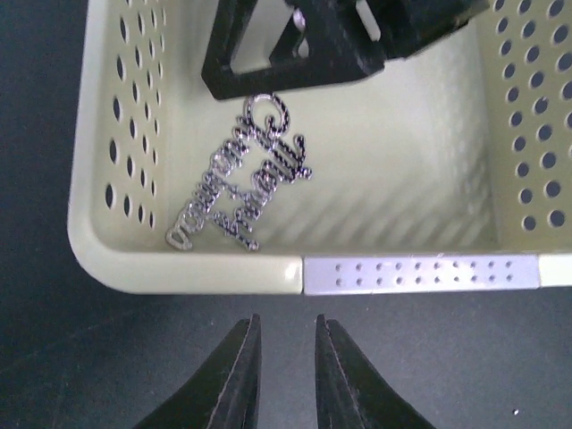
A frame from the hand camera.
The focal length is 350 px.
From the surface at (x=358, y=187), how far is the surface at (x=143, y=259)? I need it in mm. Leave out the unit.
132
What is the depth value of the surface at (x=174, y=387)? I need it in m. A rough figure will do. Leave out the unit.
0.17
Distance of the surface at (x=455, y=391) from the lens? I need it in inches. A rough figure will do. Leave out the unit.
7
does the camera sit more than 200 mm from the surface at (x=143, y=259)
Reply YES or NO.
NO.
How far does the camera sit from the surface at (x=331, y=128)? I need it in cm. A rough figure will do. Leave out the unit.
20
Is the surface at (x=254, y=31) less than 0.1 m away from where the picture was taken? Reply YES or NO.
NO.
